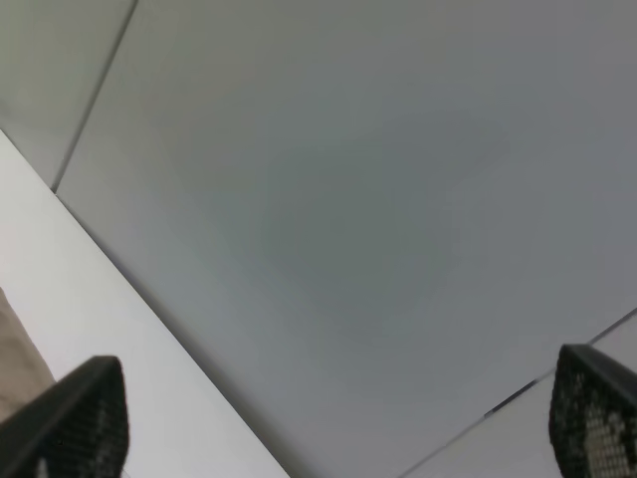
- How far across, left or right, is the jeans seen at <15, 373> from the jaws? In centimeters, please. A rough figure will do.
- left by 21 cm
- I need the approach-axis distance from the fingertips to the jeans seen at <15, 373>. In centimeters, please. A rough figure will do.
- 25 cm
